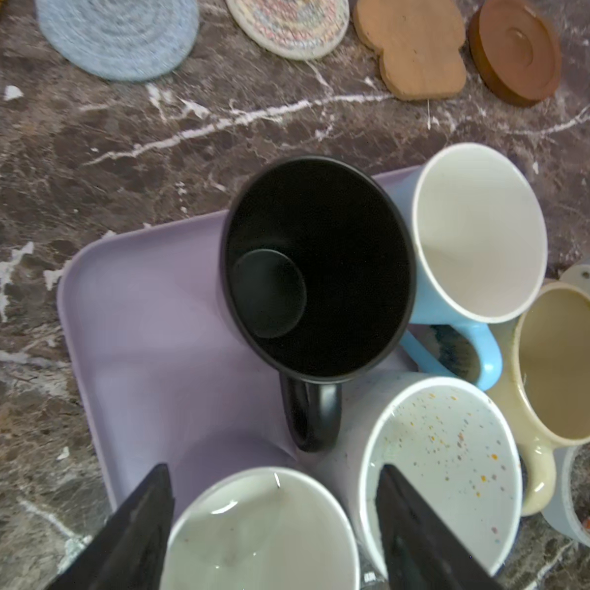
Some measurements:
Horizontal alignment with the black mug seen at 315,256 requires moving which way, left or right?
right
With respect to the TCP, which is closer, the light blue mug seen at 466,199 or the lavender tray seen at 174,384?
lavender tray
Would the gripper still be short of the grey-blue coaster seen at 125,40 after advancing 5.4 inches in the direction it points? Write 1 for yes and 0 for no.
1
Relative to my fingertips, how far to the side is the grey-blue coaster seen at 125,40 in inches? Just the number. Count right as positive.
-3.8
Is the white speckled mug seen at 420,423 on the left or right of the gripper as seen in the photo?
right
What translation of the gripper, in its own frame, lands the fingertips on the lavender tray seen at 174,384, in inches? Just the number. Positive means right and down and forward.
(-2.4, 2.1, 4.0)
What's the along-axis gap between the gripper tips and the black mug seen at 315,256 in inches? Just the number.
5.5
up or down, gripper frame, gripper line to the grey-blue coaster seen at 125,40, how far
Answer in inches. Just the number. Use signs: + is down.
-5.2
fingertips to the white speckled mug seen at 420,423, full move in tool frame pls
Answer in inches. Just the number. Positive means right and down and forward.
(4.0, 3.2, 3.9)
